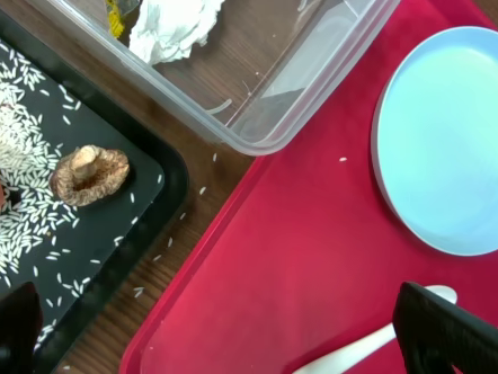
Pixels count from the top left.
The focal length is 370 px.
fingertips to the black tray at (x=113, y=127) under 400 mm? Yes
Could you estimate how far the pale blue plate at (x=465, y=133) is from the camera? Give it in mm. 315 mm
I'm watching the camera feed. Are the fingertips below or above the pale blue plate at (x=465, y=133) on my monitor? Below
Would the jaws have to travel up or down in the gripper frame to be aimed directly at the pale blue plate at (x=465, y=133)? Down
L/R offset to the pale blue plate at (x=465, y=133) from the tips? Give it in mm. 213 mm to the right
